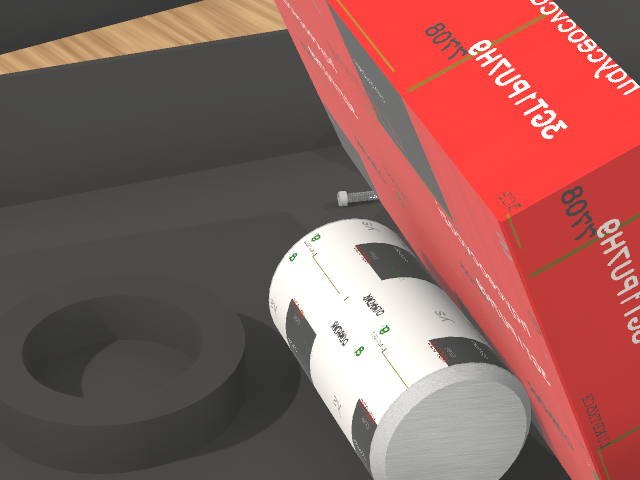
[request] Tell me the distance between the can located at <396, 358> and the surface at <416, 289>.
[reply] ~44 mm.
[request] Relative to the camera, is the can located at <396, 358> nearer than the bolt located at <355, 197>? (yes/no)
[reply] Yes.
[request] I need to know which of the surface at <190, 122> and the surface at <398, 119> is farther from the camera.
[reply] The surface at <190, 122>.
